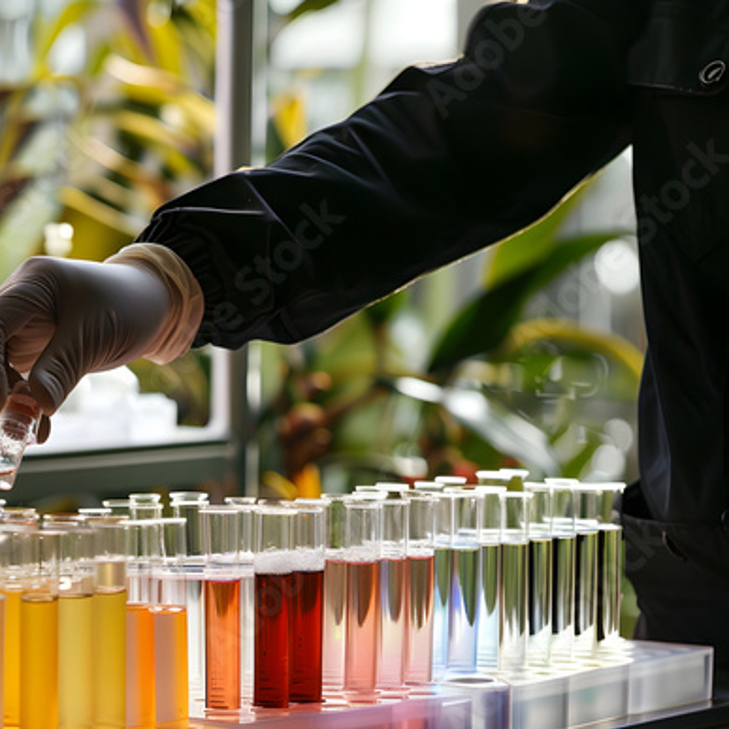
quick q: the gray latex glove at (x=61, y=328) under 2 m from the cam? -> yes
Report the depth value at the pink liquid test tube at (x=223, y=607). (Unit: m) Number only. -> 1.53
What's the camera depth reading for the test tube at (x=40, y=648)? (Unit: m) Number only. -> 1.40
